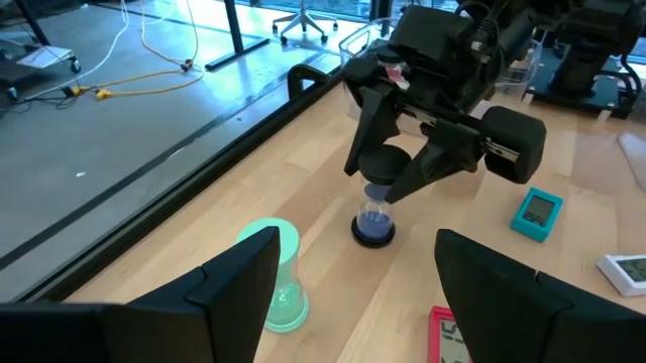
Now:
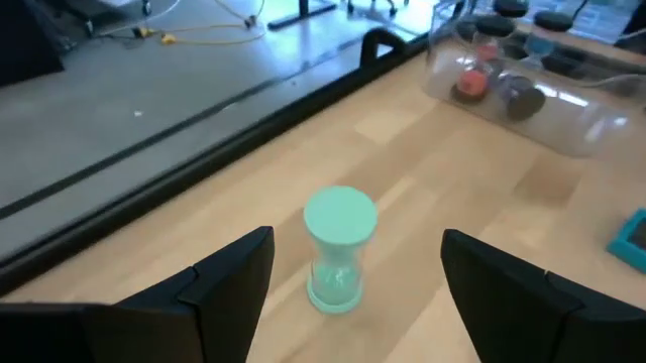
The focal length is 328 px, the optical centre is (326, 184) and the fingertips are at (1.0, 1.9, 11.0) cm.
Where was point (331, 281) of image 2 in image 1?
[276, 303]
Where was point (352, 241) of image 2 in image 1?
[289, 263]
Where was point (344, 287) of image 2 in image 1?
[290, 306]
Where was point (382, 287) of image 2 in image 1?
[325, 301]
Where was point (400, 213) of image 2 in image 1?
[335, 230]
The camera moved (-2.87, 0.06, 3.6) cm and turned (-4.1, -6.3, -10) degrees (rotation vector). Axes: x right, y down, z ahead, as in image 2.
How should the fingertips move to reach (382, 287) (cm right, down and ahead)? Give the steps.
Match in image 1: (325, 301)
Lens distortion: small
With the camera's turn undone = (325, 301) rotated by (4.1, 6.3, 10) degrees = (343, 277)
Disparity in x = 343 - 382 = -39 px
Pixels from centre = 343 - 326 = 17 px
Depth = (focal length * move right - pixels from centre * move ahead) / disparity = (328 * (-2.87) - 17 * 3.6) / (-39) = (-941.36 - 61.2) / (-39) = -1002.56 / (-39) = 25.7 cm
Right of the camera = (x - centre x) * depth / focal length = (382 - 326) * 25.7 / 328 = 4.4 cm
Down from the camera = (y - centre y) * depth / focal length = (287 - 184) * 25.7 / 328 = 8.1 cm
From the fingertips = (right, down, depth) - fingertips = (4.4, 8.1, 25.7) - (1.0, 1.9, 11.0) = (3.4, 6.2, 14.7) cm
If I closed now, would that point be between the fingertips? no
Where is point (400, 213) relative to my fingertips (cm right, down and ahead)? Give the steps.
Match in image 1: (335, 230)
Lens distortion: small
With the camera's turn undone = (335, 230) rotated by (4.1, 6.3, 10) degrees = (365, 211)
Disparity in x = 365 - 400 = -35 px
Pixels from centre = 365 - 326 = 39 px
Depth = (focal length * move right - pixels from centre * move ahead) / disparity = (328 * (-2.87) - 39 * 3.6) / (-35) = (-941.36 - 140.4) / (-35) = -1081.76 / (-35) = 30.9 cm
Right of the camera = (x - centre x) * depth / focal length = (400 - 326) * 30.9 / 328 = 7.0 cm
Down from the camera = (y - centre y) * depth / focal length = (213 - 184) * 30.9 / 328 = 2.7 cm
From the fingertips = (right, down, depth) - fingertips = (7.0, 2.7, 30.9) - (1.0, 1.9, 11.0) = (6.0, 0.8, 19.9) cm
If I closed now, would that point be between the fingertips? no
